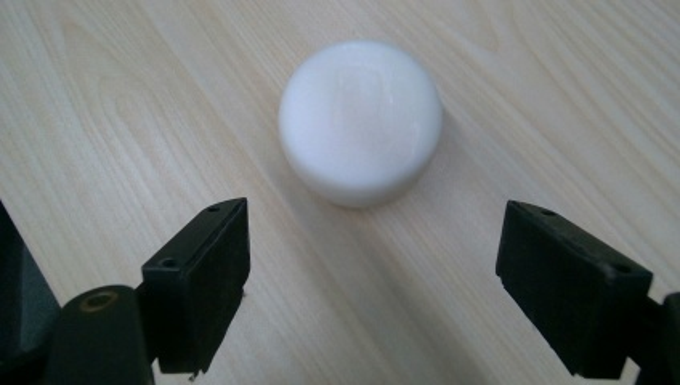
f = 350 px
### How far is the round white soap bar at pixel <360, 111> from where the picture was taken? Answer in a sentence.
The camera sees the round white soap bar at pixel <360, 111> at a depth of 13.0 centimetres.

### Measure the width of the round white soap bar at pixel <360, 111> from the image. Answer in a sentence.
To fit around the round white soap bar at pixel <360, 111>, the fingers should spread 6.3 centimetres.

